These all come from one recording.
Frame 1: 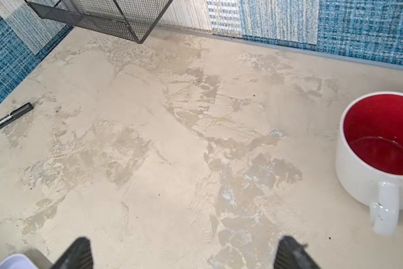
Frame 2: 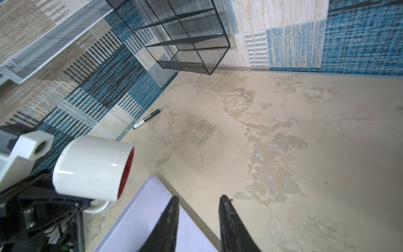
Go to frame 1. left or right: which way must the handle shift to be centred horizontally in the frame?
Left
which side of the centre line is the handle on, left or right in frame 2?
Left
